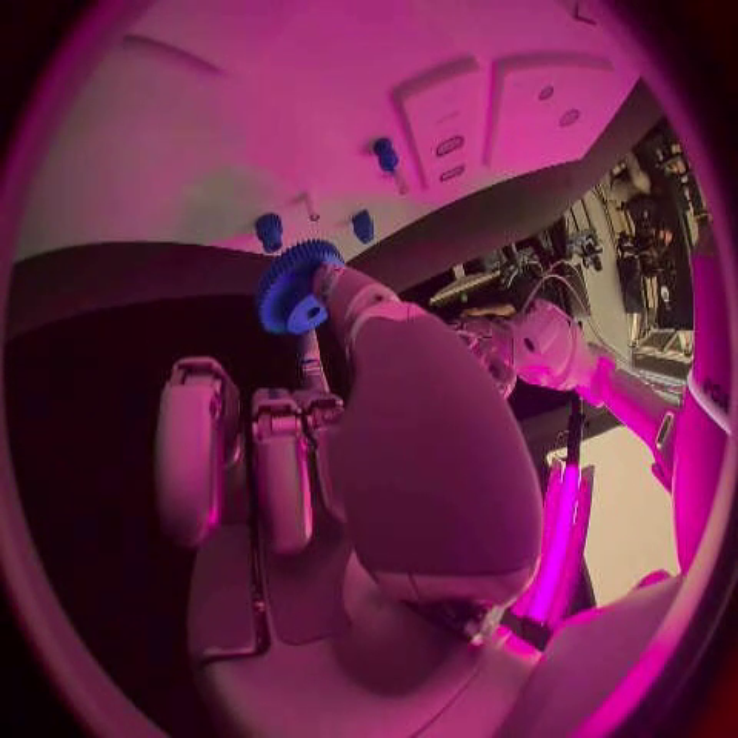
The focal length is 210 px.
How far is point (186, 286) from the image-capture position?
17.6cm

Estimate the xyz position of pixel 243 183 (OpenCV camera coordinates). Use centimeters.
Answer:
(-7.8, -9.7, 10.2)

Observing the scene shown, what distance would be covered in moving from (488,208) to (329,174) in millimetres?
259

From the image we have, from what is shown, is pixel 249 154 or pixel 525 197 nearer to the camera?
pixel 249 154

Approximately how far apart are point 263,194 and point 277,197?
0.012 meters

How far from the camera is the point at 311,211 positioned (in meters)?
0.141

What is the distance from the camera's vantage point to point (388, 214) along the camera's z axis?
21.1 cm

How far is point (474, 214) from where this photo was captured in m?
0.261

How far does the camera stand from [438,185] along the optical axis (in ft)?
0.548

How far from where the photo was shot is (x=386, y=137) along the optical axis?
0.109 metres

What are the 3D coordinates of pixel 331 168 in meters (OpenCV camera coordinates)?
(-0.023, -0.117, 0.124)

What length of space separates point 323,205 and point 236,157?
89 mm

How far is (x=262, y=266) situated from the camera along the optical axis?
0.225 m

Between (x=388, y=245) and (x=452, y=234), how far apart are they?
13.1cm

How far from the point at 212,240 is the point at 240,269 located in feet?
0.257

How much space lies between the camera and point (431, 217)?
0.246 metres

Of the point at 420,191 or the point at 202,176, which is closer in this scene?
the point at 202,176

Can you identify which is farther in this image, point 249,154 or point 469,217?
point 469,217

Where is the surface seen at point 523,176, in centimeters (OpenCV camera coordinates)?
(20.2, -19.4, 17.1)

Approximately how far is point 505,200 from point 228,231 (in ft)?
1.167

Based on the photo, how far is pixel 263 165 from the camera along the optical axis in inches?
3.83

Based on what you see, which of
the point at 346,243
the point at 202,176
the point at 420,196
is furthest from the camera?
the point at 346,243

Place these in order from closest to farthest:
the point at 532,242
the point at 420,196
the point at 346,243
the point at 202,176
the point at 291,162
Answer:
the point at 202,176, the point at 291,162, the point at 420,196, the point at 346,243, the point at 532,242
